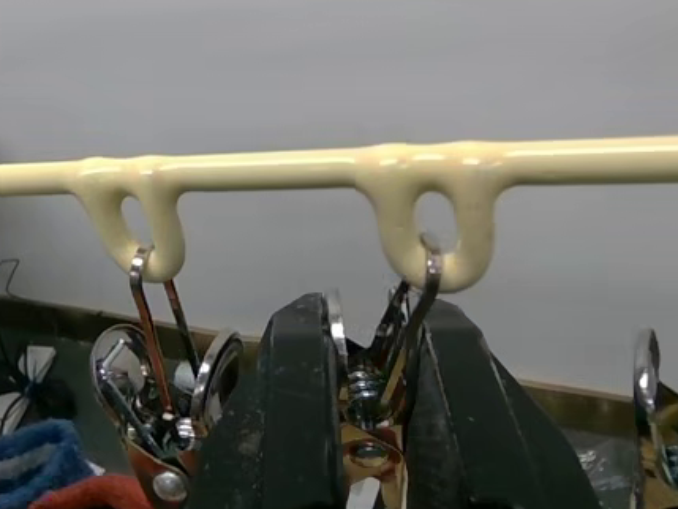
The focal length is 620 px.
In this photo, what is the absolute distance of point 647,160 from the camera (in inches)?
2.74

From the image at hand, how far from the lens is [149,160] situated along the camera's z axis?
0.284ft

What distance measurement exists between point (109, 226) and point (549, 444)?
0.07m

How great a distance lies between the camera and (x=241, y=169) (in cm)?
8.3

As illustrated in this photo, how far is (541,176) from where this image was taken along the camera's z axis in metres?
0.07

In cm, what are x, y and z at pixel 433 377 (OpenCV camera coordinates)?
(1.2, 1.5, 7.7)

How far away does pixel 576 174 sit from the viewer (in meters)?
0.07

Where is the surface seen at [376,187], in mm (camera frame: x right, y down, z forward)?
(5, -8, 79)

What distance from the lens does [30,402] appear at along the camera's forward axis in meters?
1.14

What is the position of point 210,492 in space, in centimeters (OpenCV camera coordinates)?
(-1.3, 2.4, 6.3)

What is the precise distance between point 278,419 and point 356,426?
2.3 cm

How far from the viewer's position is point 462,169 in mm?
75

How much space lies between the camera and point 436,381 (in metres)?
0.08

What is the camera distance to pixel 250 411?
0.07 metres
